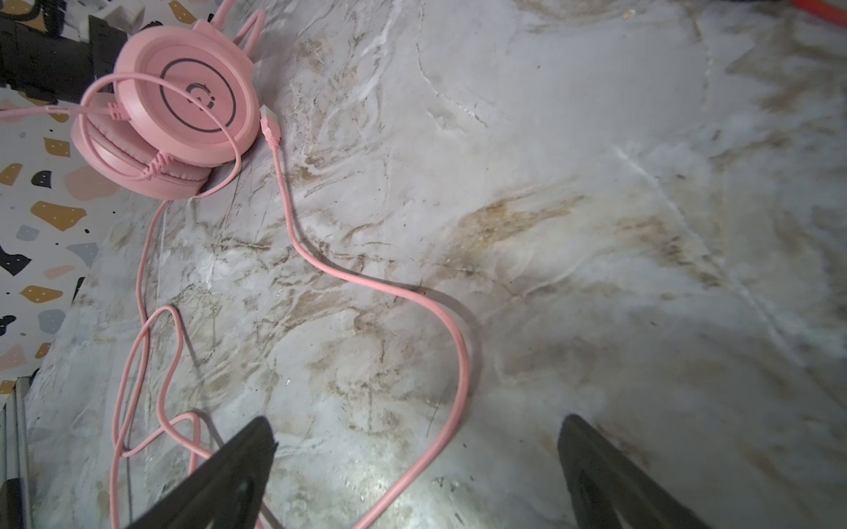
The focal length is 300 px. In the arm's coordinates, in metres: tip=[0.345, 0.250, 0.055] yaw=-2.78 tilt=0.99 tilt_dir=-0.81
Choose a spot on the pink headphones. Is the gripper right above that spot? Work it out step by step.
Pink headphones: pixel (174, 124)
Spot straight below the gripper: (455, 424)
Error right in the picture ≈ -0.222 m
Error up in the picture ≈ 0.214 m
Picture right, in the arm's axes = (cos(yaw), sin(yaw)) = (cos(-2.78), sin(-2.78)) = (-0.935, -0.354)
Picture up, in the arm's axes = (-sin(yaw), cos(yaw)) = (0.354, -0.935)
Move = error right × picture right + error up × picture up = -0.222 × (-0.935, -0.354) + 0.214 × (0.354, -0.935) = (0.283, -0.122) m
Goal = tip + move = (0.345, 0.250) + (0.283, -0.122) = (0.628, 0.128) m
Distance to move = √(0.283² + (-0.122)²) = 0.308 m
Lined up (within 0.02 m)? 0.308 ≥ 0.02, so no
